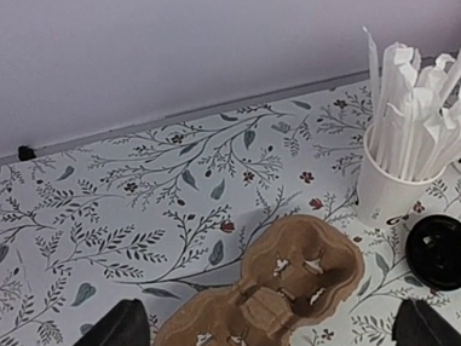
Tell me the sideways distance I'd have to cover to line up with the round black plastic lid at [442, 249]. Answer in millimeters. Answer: right 193 mm
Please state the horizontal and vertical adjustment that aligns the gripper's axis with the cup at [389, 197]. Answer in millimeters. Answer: right 115 mm; down 155 mm
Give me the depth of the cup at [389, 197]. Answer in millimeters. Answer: 389 mm
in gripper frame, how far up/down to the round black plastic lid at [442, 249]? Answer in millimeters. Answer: down 235 mm
